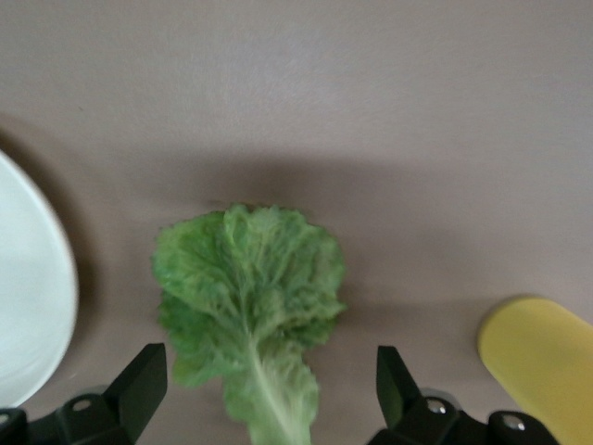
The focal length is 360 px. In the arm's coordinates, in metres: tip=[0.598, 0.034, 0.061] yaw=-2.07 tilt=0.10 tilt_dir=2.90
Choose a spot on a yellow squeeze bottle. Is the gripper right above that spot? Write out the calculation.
Yellow squeeze bottle: at (537, 364)
Where the gripper would land: (277, 308)
Offset right in the picture: about 0.141 m
Offset up in the picture: about -0.022 m
Picture right, in the arm's axes = (cos(yaw), sin(yaw)) = (cos(-2.07), sin(-2.07)) = (-0.479, -0.878)
Picture up, in the arm's axes = (-sin(yaw), cos(yaw)) = (0.878, -0.479)
Move = offset right * picture right + offset up * picture up = 0.141 * (-0.479, -0.878) + (-0.022) * (0.878, -0.479) = (-0.087, -0.113) m
Target = tip + move = (0.598, 0.034) + (-0.087, -0.113) = (0.511, -0.079) m
Length of the move = sqrt((-0.087)^2 + (-0.113)^2) = 0.143 m
Lined up (within 0.02 m)? 0.143 >= 0.02, so no
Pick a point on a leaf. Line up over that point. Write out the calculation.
Leaf: at (247, 283)
Where the gripper would land: (277, 308)
Offset right in the picture: about -0.017 m
Offset up in the picture: about 0.014 m
Picture right, in the arm's axes = (cos(yaw), sin(yaw)) = (cos(-2.07), sin(-2.07)) = (-0.479, -0.878)
Picture up, in the arm's axes = (-sin(yaw), cos(yaw)) = (0.878, -0.479)
Move = offset right * picture right + offset up * picture up = -0.017 * (-0.479, -0.878) + 0.014 * (0.878, -0.479) = (0.020, 0.008) m
Target = tip + move = (0.598, 0.034) + (0.020, 0.008) = (0.618, 0.042) m
Length of the move = sqrt(0.020^2 + 0.008^2) = 0.022 m
Lined up to begin with (within 0.02 m)? 0.022 >= 0.02, so no
